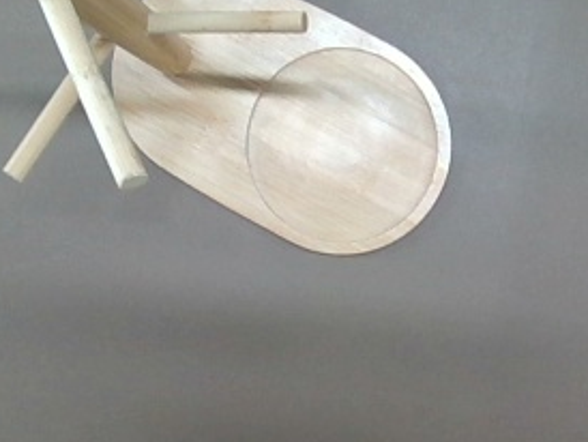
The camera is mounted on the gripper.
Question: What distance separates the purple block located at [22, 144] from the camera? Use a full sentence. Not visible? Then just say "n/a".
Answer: n/a

Question: Depth reading at the point at [355, 241]? Use a full sentence.
Answer: Looking through the camera, the point at [355, 241] is about 52.9 centimeters away.

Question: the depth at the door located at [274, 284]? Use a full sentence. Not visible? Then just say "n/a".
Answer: n/a

Question: How far does the point at [544, 310] lie from the point of view of this shot? Use a full sentence.
Answer: The camera sees the point at [544, 310] at a depth of 53.0 centimeters.

Question: Where in the image can you see the rack? Not visible? Then just say "n/a".
Answer: [237, 76]

